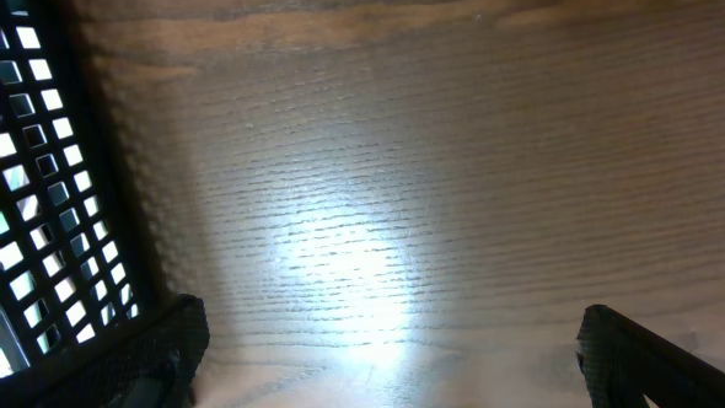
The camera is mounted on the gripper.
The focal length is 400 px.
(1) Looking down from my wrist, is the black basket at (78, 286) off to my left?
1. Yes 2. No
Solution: 1. Yes
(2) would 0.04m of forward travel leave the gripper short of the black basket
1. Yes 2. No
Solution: 1. Yes
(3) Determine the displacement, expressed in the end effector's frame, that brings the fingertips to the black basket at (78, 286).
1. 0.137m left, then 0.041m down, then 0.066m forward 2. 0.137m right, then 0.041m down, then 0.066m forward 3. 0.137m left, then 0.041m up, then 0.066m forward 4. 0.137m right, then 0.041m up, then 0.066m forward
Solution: 1. 0.137m left, then 0.041m down, then 0.066m forward
